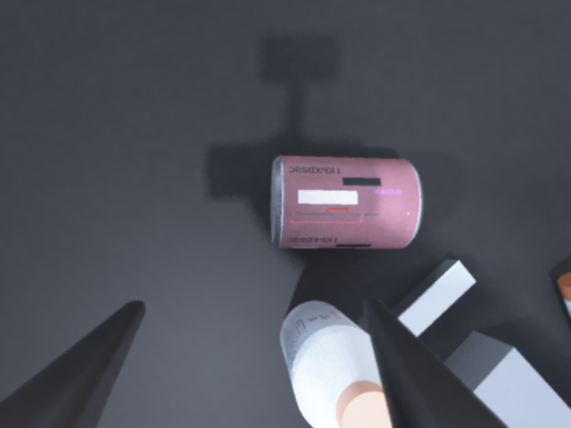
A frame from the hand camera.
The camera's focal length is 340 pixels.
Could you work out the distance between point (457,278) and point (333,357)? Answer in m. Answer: ~0.168m.
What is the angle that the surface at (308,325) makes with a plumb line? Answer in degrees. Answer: ~0°.
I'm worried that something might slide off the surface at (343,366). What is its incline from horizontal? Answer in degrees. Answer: ~58°.
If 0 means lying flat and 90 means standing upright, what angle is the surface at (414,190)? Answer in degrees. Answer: ~10°.
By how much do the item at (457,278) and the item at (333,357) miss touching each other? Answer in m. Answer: ~0.035m.
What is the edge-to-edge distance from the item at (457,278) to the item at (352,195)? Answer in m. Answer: ~0.050m.
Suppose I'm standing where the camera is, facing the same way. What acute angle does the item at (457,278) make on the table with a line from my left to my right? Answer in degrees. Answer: ~40°.
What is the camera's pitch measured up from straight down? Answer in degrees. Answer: ~7°.
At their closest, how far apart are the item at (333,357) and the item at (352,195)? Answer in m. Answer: ~0.049m.
